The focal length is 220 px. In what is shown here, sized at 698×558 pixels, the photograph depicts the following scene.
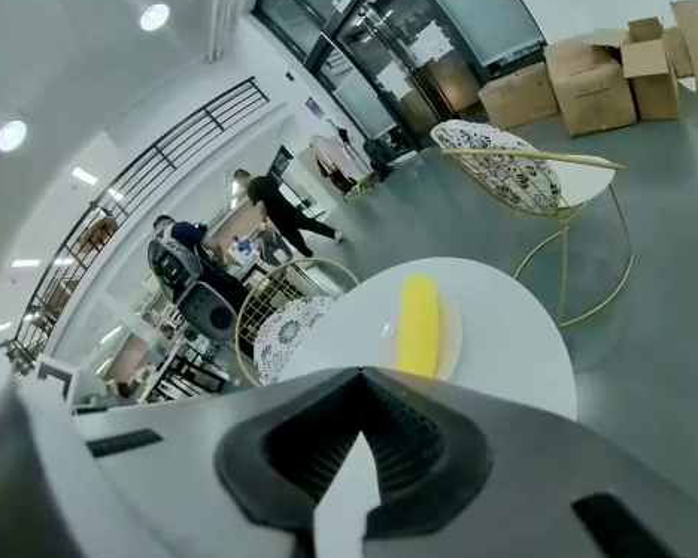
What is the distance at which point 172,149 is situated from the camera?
3.406 metres

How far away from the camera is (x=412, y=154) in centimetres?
365.7

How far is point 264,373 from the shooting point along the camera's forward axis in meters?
0.783

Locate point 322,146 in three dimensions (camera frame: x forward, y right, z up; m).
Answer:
(3.928, -0.532, 2.526)

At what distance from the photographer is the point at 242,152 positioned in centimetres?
417.1

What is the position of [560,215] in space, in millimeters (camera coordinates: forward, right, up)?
(436, 551, 161)

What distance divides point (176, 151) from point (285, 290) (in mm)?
3985

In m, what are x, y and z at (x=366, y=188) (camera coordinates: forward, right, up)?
(4.154, 0.319, 1.750)

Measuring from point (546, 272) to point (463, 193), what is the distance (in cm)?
130.2

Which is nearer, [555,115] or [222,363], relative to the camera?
[555,115]

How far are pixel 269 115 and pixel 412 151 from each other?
3.206 metres

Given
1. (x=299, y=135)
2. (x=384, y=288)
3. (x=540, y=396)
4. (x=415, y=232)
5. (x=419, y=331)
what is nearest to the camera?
(x=540, y=396)

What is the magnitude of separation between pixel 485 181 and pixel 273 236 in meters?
2.182

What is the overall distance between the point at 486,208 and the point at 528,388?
1.701 metres

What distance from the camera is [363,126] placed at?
12.607ft

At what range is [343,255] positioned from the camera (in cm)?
285.0

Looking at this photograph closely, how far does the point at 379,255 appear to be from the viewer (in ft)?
7.243

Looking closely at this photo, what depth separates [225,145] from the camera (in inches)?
151.13

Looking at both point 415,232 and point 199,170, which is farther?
point 199,170

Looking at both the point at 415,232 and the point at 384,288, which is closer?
the point at 384,288

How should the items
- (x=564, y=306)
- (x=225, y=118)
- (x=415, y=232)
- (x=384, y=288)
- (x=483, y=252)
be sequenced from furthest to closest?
1. (x=225, y=118)
2. (x=415, y=232)
3. (x=483, y=252)
4. (x=564, y=306)
5. (x=384, y=288)

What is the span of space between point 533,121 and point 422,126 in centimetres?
186.1

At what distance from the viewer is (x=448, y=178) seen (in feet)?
7.237
